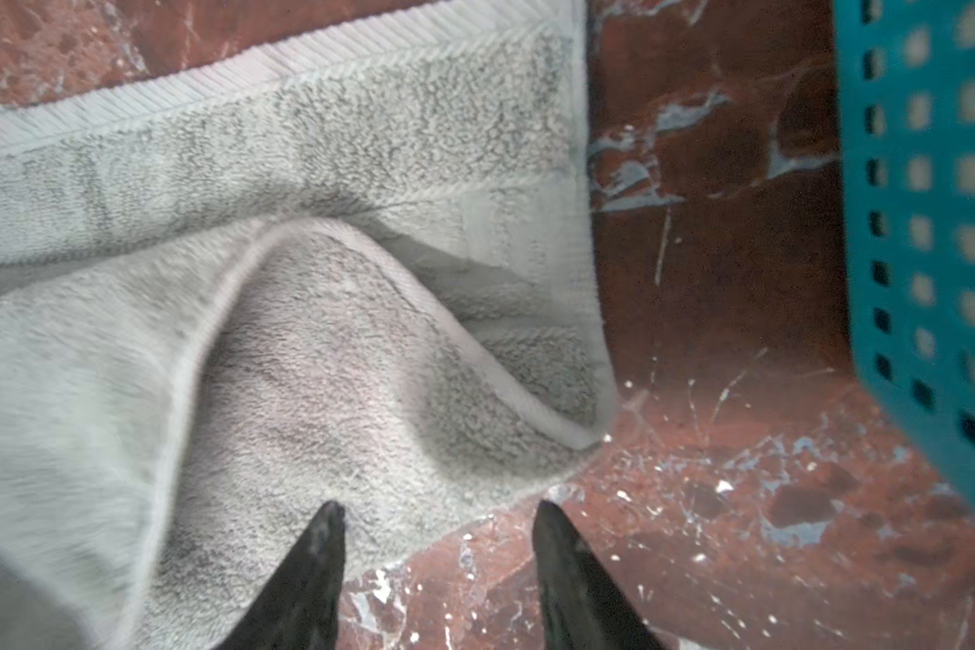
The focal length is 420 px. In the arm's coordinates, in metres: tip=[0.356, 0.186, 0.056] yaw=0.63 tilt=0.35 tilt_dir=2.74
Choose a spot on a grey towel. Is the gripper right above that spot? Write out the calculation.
Grey towel: pixel (131, 315)
Spot straight below the gripper: (451, 443)
Gap right in the image ≈ -0.091 m
Gap up in the image ≈ 0.037 m
Image right, in the arm's axes = (cos(yaw), sin(yaw)) = (cos(0.63), sin(0.63)) = (0.808, 0.589)
Image up, in the arm's axes = (-sin(yaw), cos(yaw)) = (-0.589, 0.808)
Move = gap right × image right + gap up × image up = -0.091 × (0.808, 0.589) + 0.037 × (-0.589, 0.808) = (-0.095, -0.024) m
Goal = tip + move = (0.356, 0.186) + (-0.095, -0.024) = (0.261, 0.162) m
Distance to move = √((-0.095)² + (-0.024)²) = 0.098 m
Lined up (within 0.02 m)? 0.098 ≥ 0.02, so no
